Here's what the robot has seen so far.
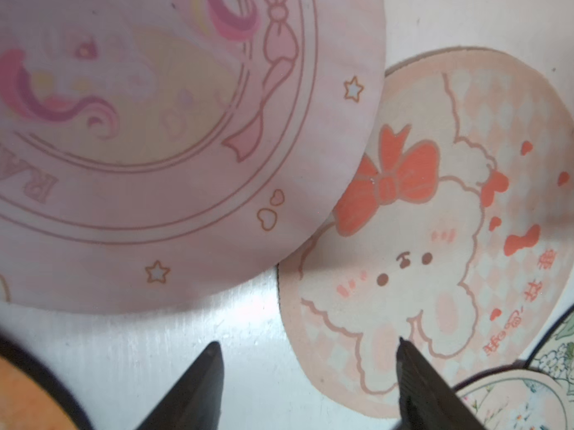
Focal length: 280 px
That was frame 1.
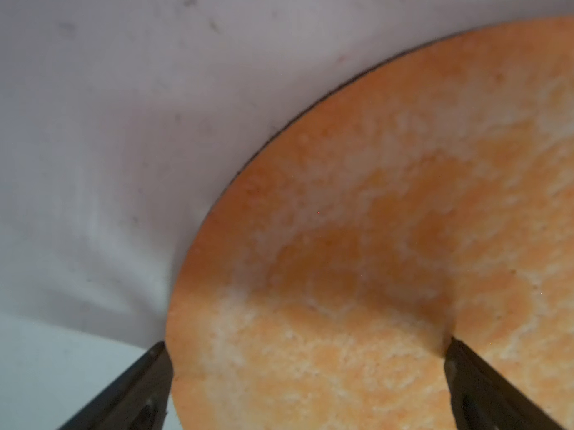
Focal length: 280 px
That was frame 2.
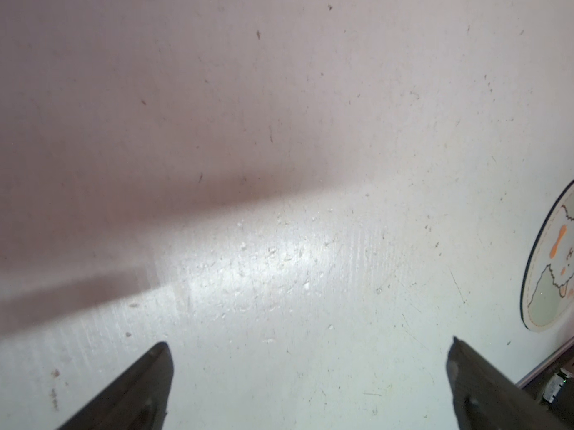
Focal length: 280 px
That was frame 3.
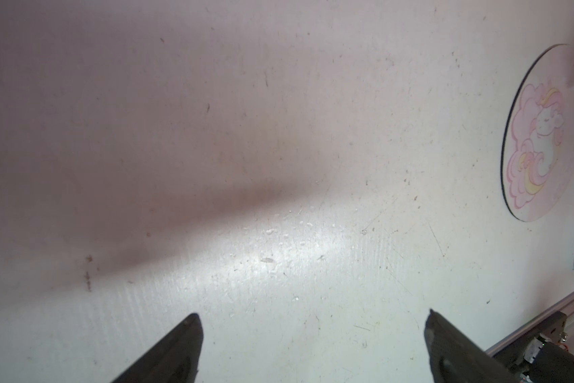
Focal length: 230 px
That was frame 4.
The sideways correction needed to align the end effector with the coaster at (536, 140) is 250 mm to the right.
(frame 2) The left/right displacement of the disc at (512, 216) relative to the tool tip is 59 mm to the right.
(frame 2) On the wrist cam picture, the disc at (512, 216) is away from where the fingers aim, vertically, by 49 mm up.
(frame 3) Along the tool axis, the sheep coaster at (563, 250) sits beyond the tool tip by 187 mm.
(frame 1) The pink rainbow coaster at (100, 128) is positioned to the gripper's left.
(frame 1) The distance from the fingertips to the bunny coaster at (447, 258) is 87 mm.
